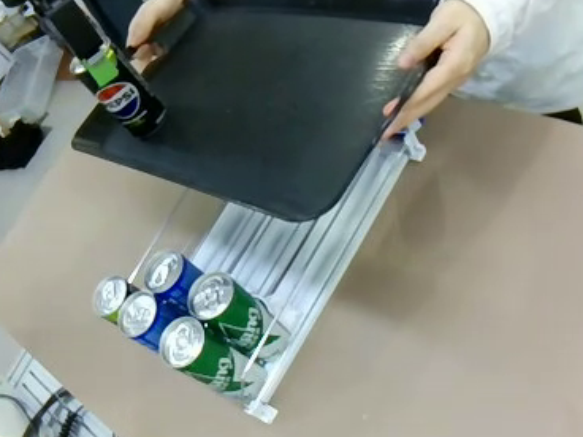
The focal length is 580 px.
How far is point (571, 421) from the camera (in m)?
0.483
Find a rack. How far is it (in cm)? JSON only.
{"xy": [290, 263], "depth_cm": 70.0}
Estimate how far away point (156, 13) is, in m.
0.675
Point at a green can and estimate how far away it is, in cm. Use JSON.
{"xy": [190, 349], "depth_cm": 54.0}
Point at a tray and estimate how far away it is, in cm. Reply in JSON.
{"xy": [276, 79], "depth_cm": 58.3}
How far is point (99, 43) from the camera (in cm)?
48.6
